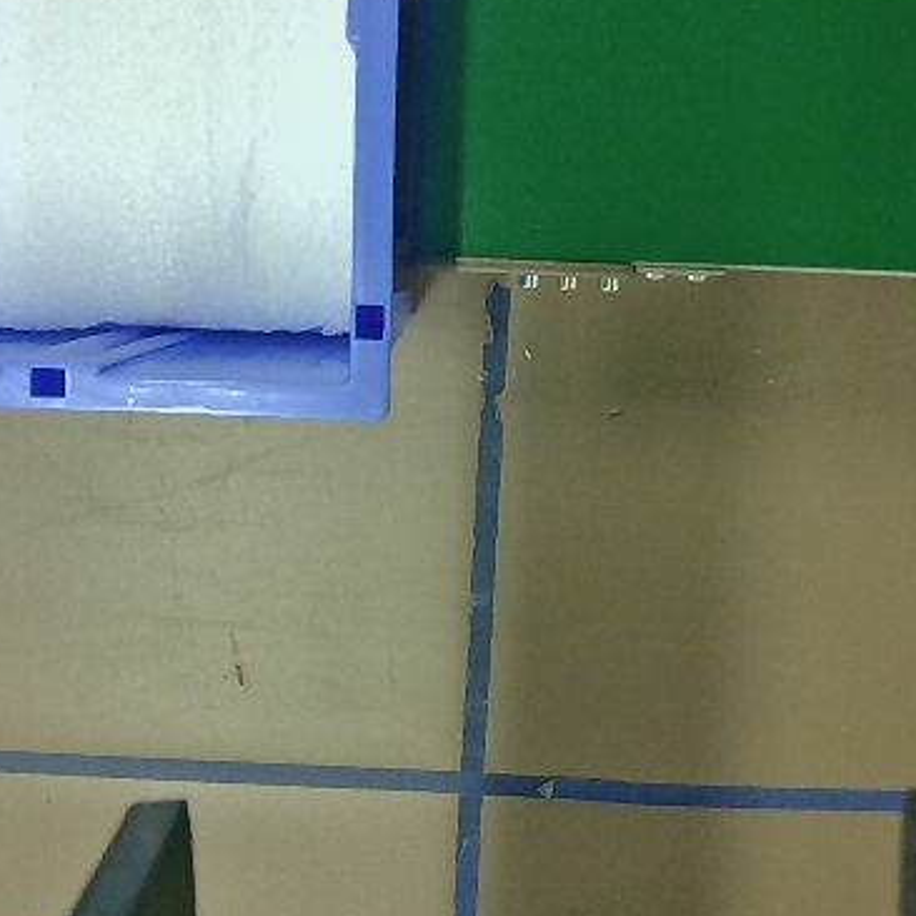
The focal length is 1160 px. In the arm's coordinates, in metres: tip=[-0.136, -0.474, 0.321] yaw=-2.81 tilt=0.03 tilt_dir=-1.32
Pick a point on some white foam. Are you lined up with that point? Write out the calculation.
White foam: at (148, 71)
Where the gripper would land: (481, 480)
Gap right in the image: about -0.121 m
Gap up in the image: about 0.163 m
Image right, in the arm's axes = (cos(yaw), sin(yaw)) = (cos(-2.81), sin(-2.81)) = (-0.946, -0.326)
Image up, in the arm's axes = (-sin(yaw), cos(yaw)) = (0.326, -0.946)
Move = gap right * image right + gap up * image up = -0.121 * (-0.946, -0.326) + 0.163 * (0.326, -0.946) = (0.168, -0.115) m
Goal = tip + move = (-0.136, -0.474) + (0.168, -0.115) = (0.032, -0.589) m
Length of the move = sqrt(0.168^2 + (-0.115)^2) = 0.204 m
Lined up (within 0.02 m)? 0.204 >= 0.02, so no
